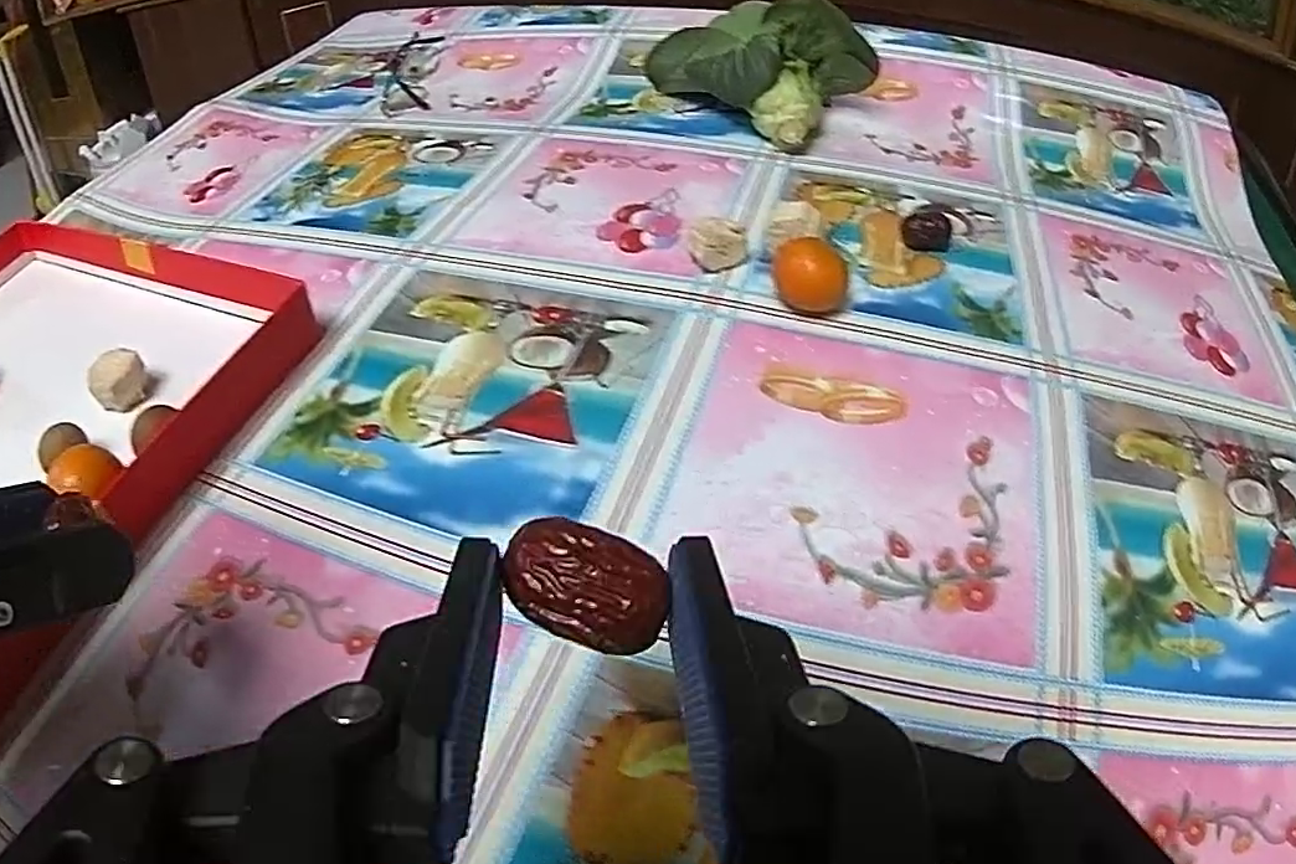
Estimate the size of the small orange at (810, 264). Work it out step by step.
True size: about 2.9 cm
Edges: (810, 236), (810, 313)
Apparent size = 313 - 236 = 77 px
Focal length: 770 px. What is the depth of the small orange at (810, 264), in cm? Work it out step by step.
Depth = focal length * true size / apparent size = 770 * 2.9 / 77 = 29.0 cm
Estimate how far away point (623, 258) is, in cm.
32.2
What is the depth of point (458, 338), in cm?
29.0
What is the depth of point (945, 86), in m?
0.42
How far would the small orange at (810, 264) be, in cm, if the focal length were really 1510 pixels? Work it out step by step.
Depth = focal length * true size / apparent size = 1510 * 2.9 / 77 = 56.9 cm
